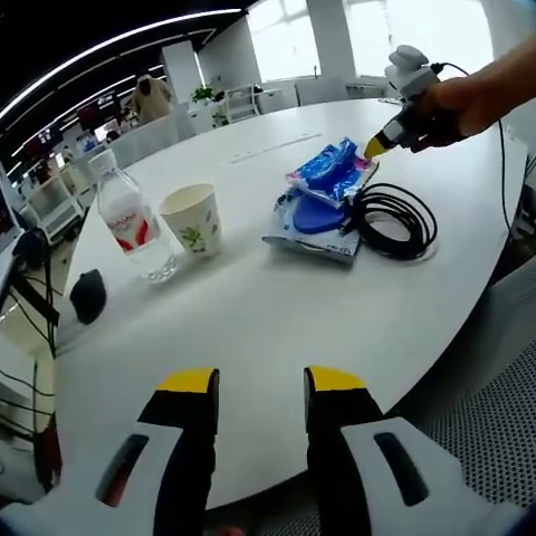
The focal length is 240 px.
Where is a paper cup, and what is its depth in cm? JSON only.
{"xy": [193, 219], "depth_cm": 25.4}
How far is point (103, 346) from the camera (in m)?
0.23
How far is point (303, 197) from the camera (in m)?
0.34
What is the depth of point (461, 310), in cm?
17.1
